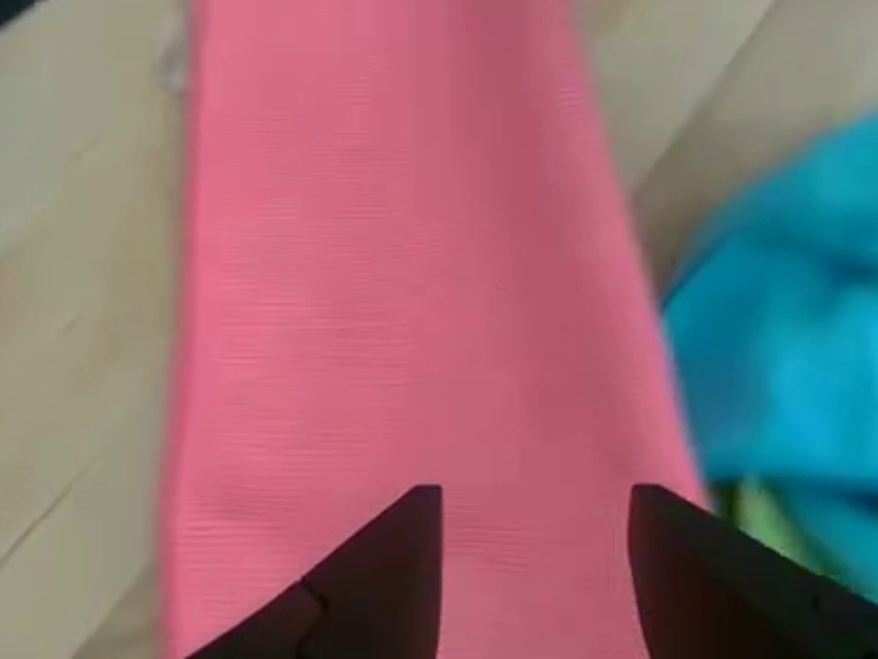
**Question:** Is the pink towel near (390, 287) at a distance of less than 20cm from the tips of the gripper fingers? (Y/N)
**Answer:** Y

